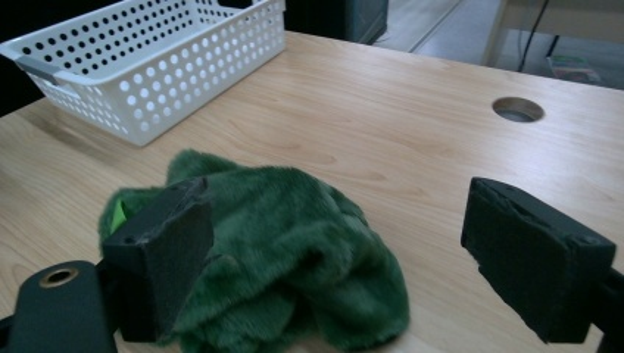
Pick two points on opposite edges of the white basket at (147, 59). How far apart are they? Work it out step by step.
Physical size ≈ 31.1 cm
Edges: (52, 100), (283, 20)
Size in pixels = √((283 - 52)² + (100 - 20)²) = 244 px
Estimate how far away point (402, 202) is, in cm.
26.2
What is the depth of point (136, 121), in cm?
32.2
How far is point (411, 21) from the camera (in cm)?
225.6
